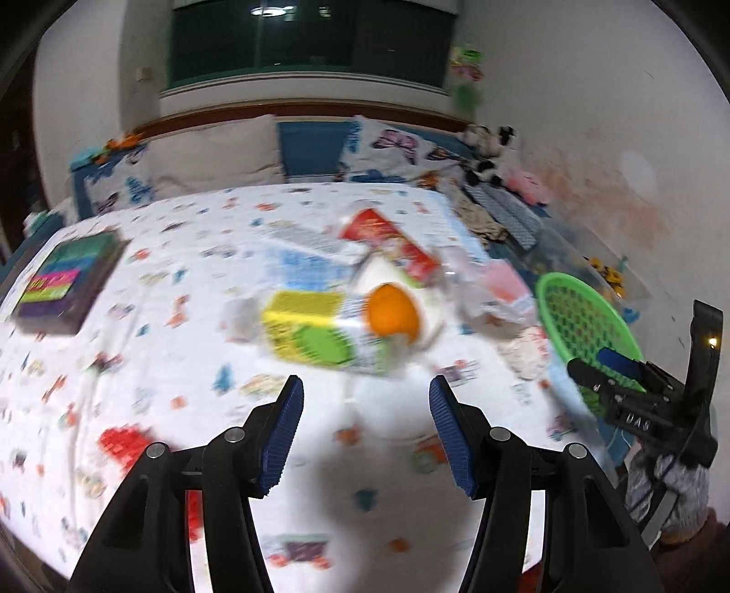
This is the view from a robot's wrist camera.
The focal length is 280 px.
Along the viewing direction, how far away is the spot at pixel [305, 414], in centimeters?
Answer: 21.9 cm
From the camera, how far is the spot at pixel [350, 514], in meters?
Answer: 0.165 m
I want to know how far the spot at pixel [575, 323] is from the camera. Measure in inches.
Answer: 17.6 in
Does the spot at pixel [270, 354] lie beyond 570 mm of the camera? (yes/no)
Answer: No
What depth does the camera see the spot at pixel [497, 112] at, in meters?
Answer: 1.183 m
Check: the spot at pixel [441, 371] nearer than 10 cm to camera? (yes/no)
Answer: No
